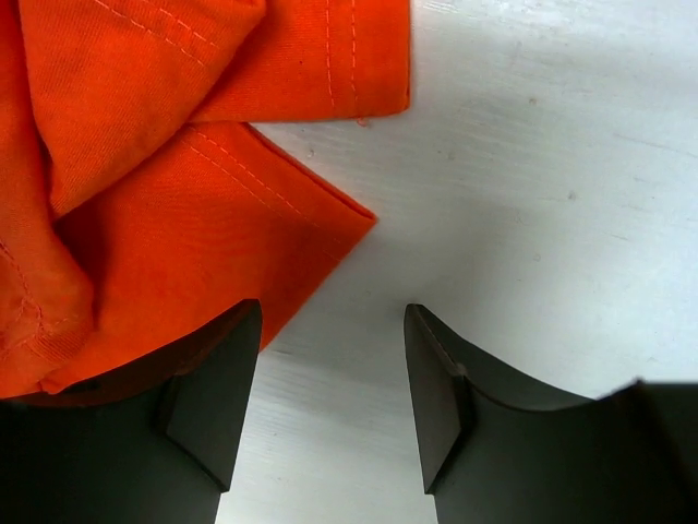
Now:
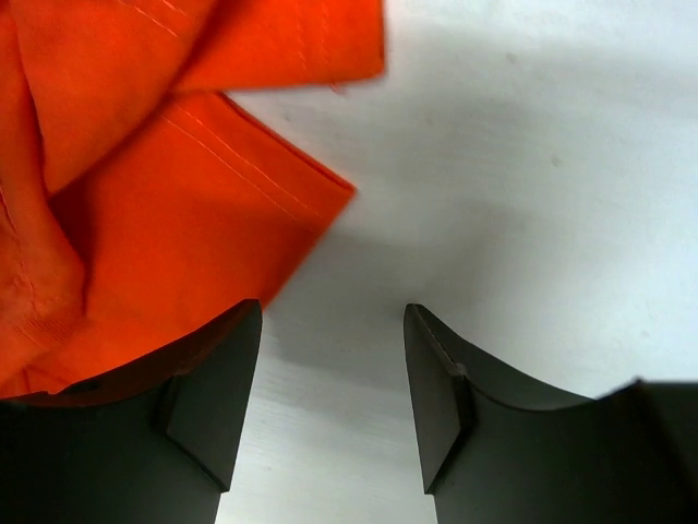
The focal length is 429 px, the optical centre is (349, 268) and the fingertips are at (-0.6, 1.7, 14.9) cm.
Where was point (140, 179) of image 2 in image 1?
[157, 200]
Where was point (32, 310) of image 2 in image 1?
[40, 330]
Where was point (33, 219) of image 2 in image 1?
[37, 243]
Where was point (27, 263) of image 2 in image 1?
[32, 286]
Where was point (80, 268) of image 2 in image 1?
[89, 288]
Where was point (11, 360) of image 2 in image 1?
[24, 377]
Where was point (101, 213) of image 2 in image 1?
[116, 234]
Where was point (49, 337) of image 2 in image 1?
[60, 355]
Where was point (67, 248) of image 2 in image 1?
[75, 269]
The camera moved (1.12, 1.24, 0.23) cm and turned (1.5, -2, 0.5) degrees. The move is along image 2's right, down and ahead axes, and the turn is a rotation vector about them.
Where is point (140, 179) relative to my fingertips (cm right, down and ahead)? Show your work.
In image 1: (157, 200)
Lens distortion: small
Without the rotation = (157, 200) rotated by (-1.5, 2, -0.5) degrees = (175, 214)
Disparity in x = 175 - 140 = 35 px
Pixels from centre = 175 - 349 = -174 px
Depth = (focal length * move right - pixels from centre * move ahead) / disparity = (429 * 1.12 - (-174) * 0.23) / 35 = (480.48 - (-40.02)) / 35 = 520.5 / 35 = 14.9 cm
Right of the camera = (x - centre x) * depth / focal length = (140 - 349) * 14.9 / 429 = -7.3 cm
Down from the camera = (y - centre y) * depth / focal length = (179 - 268) * 14.9 / 429 = -3.1 cm
Offset = (right, down, depth) - fingertips = (-7.3, -3.1, 14.9) - (-0.6, 1.7, 14.9) = (-6.7, -4.8, 0.0) cm
Between the fingers? no
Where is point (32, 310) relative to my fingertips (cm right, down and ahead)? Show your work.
In image 1: (40, 330)
Lens distortion: small
Without the rotation = (40, 330) rotated by (-1.5, 2, -0.5) degrees = (62, 342)
Disparity in y = 342 - 310 = 32 px
Pixels from centre = 342 - 268 = 74 px
Depth = (focal length * move down - pixels from centre * move ahead) / disparity = (429 * 1.24 - 74 * 0.23) / 32 = (531.96 - 17.02) / 32 = 514.94 / 32 = 16.1 cm
Right of the camera ≈ -12.1 cm
Down from the camera ≈ 1.6 cm
Offset = (right, down, depth) - fingertips = (-12.1, 1.6, 16.1) - (-0.6, 1.7, 14.9) = (-11.5, -0.1, 1.2) cm
Between the fingers? no
